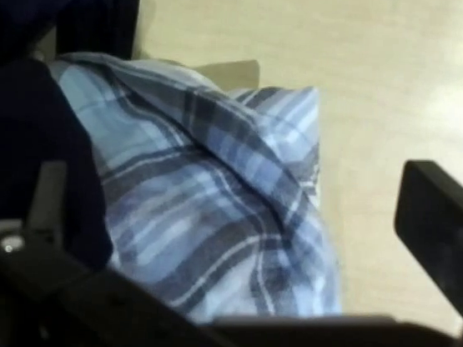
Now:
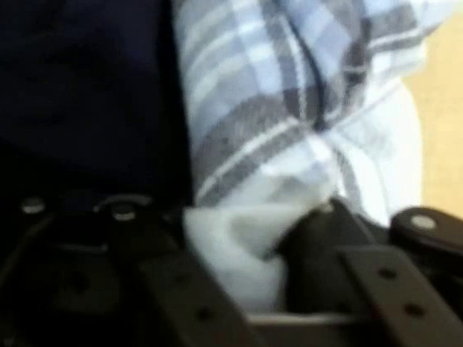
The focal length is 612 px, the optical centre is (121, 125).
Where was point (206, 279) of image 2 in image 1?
on the gripper
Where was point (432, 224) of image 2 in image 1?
on the gripper
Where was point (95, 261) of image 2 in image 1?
on the gripper
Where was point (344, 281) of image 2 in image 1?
on the gripper
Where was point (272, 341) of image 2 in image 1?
on the gripper
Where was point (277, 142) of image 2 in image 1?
moved
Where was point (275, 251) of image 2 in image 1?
on the gripper
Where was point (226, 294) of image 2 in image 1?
on the gripper
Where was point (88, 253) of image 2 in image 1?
on the gripper
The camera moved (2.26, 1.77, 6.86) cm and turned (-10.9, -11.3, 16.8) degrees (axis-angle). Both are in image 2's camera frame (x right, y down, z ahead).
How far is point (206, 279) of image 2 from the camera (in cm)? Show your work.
Match in image 1: it moves with the camera, so can't triangulate
Depth ~ 9.7 cm
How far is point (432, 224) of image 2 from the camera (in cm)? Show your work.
Match in image 1: it moves with the camera, so can't triangulate
Depth ~ 12.1 cm
